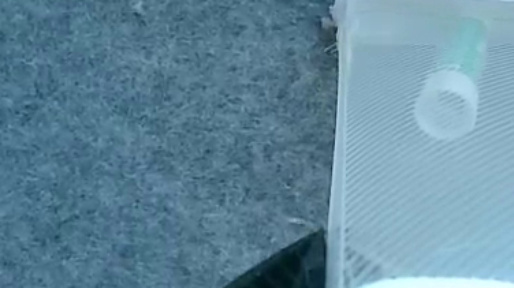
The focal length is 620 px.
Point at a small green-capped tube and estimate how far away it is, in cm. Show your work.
Location: (450, 86)
Edges: (443, 139), (455, 33)
Size in the image = √((455 − 443)² + (139 − 33)²) = 107 px
Physical size ≈ 4.4 cm
Distance = focal length × physical size / size in the image = 620 × 4.4 / 107 = 25.5 cm
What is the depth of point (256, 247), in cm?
26.9
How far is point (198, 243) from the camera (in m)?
0.270
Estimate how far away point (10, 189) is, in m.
0.273
